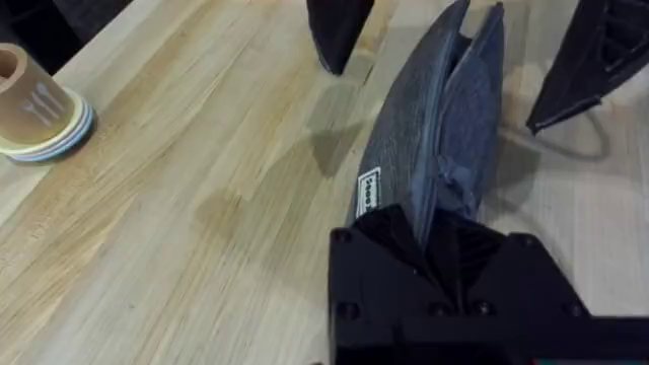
Query: How far does the bag at (445, 101) lie from the point of view of this shot, in m? Leave out the unit.
Result: 0.201
Query: What's the range from the camera to point (195, 281), in m? Leave out the unit.
Result: 0.256
Query: Is point (387, 192) nearer the camera than point (149, 148), or is it the reverse?
Result: point (387, 192)
Query: Range to point (31, 110), in m? Leave out the unit.
Result: 0.292
Query: How far away from the viewer does point (547, 152) sit, in m? Leave out the unit.
Result: 0.293
Query: What distance is there between the bag at (445, 101) and point (195, 281), in m? Leave out the unit.
Result: 0.199
Query: Given 0.5m, is point (609, 122) nearer the camera than that? True or false?
Result: True.
